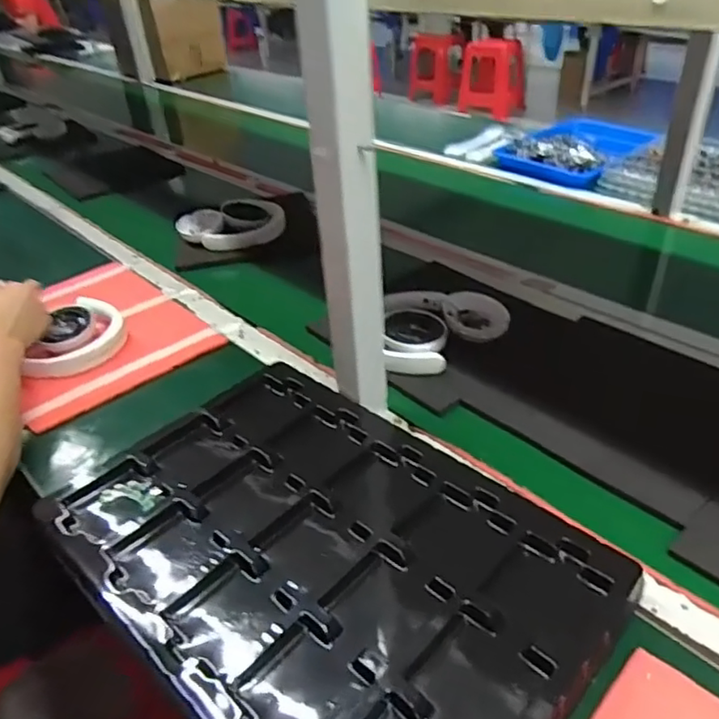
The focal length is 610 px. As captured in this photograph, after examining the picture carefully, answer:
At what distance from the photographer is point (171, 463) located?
63.7cm

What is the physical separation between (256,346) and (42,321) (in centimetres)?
27.9

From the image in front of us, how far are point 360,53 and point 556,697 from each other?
494mm

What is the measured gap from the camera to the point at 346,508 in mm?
573

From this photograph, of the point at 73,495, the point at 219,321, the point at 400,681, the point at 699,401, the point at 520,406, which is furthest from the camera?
the point at 219,321

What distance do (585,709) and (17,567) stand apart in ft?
2.139

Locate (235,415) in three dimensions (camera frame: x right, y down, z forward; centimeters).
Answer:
(-14.1, 6.4, 69.2)

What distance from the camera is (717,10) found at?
12.36 inches

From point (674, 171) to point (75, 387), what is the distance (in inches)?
39.05

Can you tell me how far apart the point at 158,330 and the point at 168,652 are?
20.40 inches

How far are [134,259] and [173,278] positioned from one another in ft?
0.290

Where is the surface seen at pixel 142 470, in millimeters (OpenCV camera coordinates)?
(-218, 112, 617)

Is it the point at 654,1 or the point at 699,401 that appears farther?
the point at 699,401

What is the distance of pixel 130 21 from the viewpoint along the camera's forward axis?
83.44 inches

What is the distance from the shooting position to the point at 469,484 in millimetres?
556

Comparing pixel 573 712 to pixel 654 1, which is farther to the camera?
pixel 573 712

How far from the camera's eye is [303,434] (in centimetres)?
66.7

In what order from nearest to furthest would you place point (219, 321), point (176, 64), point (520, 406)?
point (520, 406)
point (219, 321)
point (176, 64)

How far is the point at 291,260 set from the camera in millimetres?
1131

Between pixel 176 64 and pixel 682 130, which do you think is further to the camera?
pixel 176 64

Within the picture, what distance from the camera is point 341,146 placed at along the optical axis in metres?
0.513

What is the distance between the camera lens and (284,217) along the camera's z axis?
43.84 inches

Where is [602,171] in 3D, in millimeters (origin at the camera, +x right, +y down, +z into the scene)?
(488, -377, 1227)
